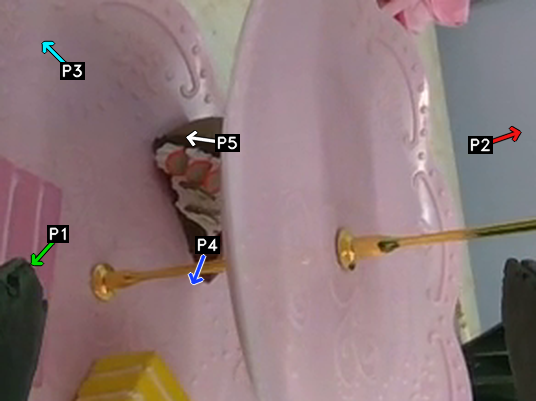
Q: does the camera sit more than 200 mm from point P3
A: yes
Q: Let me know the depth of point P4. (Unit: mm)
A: 362
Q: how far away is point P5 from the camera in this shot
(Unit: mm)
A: 350
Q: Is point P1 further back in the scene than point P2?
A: no
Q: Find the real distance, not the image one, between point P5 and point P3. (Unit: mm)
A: 78
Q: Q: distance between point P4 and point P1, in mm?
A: 129
